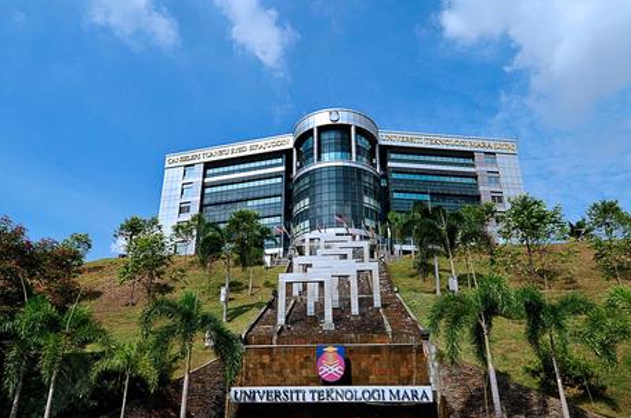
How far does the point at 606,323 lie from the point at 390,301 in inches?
820

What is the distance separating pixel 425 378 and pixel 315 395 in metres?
6.62

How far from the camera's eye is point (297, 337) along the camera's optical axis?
100 ft

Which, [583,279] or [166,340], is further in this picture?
[583,279]

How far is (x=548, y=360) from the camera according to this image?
25403mm

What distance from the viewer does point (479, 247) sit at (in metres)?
46.7

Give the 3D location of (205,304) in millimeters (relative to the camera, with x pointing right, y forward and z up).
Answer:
(-11083, 46554, -9636)

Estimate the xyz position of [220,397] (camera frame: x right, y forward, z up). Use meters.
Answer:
(-5.54, 26.83, -11.06)

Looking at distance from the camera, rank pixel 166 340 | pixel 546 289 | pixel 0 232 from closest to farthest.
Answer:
pixel 166 340
pixel 0 232
pixel 546 289

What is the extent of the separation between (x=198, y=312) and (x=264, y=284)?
104 ft

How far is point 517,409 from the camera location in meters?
23.5

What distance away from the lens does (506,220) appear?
5423 centimetres

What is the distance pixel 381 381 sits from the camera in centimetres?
2686

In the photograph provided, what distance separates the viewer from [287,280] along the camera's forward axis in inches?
1344

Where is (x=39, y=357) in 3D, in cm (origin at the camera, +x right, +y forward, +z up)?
(-1270, 2140, -689)

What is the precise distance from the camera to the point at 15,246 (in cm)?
3448

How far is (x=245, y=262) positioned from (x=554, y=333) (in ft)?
101

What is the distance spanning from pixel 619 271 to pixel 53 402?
2027 inches

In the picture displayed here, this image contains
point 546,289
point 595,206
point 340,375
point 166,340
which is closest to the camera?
point 166,340

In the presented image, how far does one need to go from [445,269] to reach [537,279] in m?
10.6

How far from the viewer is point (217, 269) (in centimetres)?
6208

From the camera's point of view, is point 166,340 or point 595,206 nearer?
point 166,340
